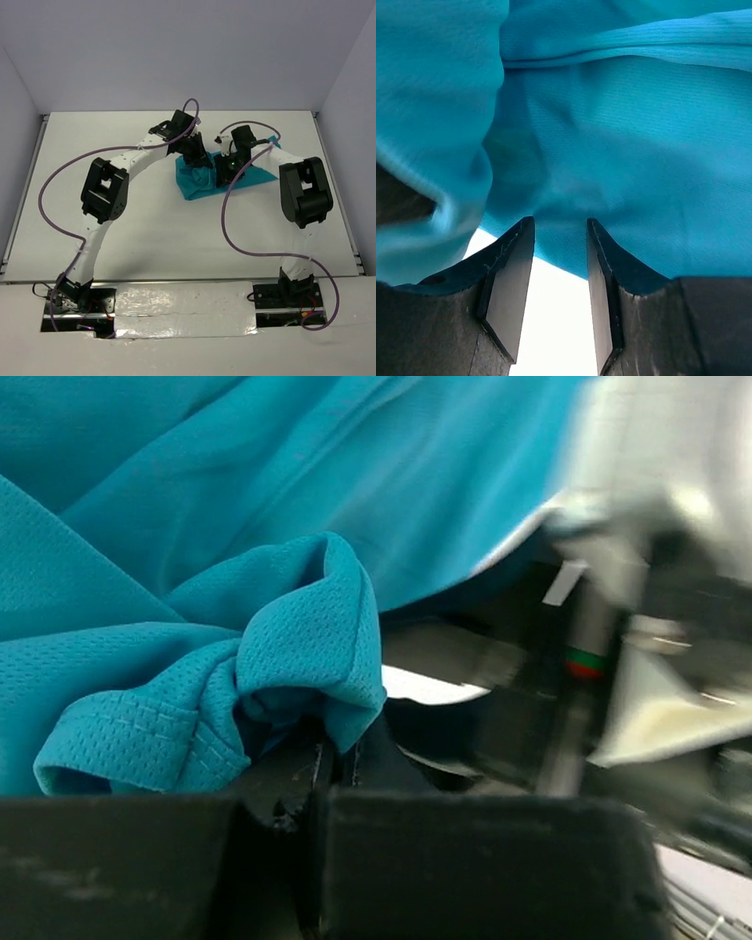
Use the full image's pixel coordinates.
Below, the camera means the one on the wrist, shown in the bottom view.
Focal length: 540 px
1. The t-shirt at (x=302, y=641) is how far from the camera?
Roughly 10.8 cm.
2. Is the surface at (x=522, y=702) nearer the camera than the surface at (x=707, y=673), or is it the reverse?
The surface at (x=707, y=673).
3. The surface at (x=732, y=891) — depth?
Roughly 73.6 cm.
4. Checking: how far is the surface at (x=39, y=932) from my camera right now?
Roughly 2.9 cm.
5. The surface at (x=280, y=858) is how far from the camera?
Roughly 5.2 cm.
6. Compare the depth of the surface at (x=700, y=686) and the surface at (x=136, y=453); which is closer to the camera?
The surface at (x=700, y=686).
